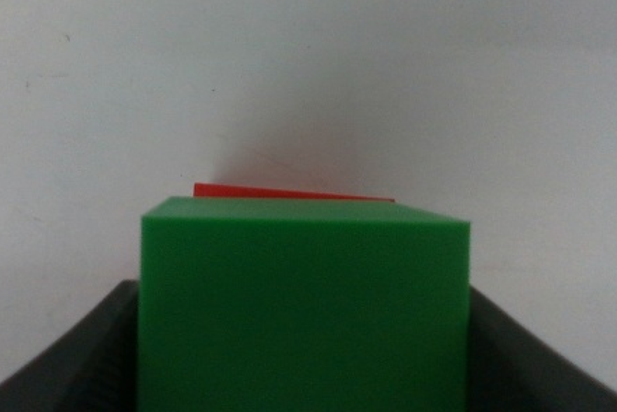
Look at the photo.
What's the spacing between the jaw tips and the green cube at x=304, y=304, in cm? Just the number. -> 1.4
